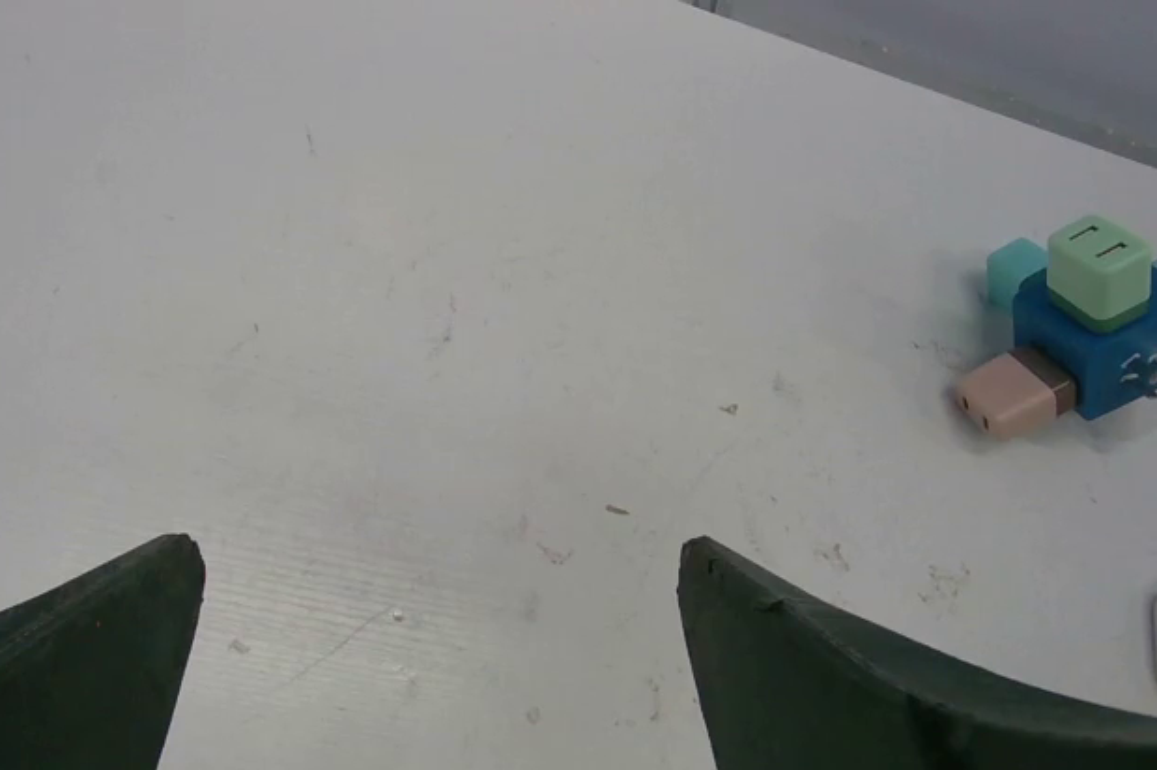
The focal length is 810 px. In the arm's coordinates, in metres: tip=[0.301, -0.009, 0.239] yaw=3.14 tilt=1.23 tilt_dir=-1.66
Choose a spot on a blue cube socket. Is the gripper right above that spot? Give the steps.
Blue cube socket: pixel (1099, 356)
Going straight down, the gripper lands at: (338, 659)
Gap right in the picture ≈ 0.372 m
Gap up in the picture ≈ 0.154 m
Picture right, in the arm's axes = (cos(yaw), sin(yaw)) = (cos(3.14), sin(3.14)) = (-1.000, 0.002)
Picture up, in the arm's axes = (-sin(yaw), cos(yaw)) = (-0.002, -1.000)
Move = gap right × picture right + gap up × picture up = 0.372 × (-1.000, 0.002) + 0.154 × (-0.002, -1.000) = (-0.372, -0.153) m
New position = tip + move = (0.301, -0.009) + (-0.372, -0.153) = (-0.071, -0.162) m
Distance to move = √((-0.372)² + (-0.153)²) = 0.402 m
Lined up (within 0.02 m)? 0.402 ≥ 0.02, so no
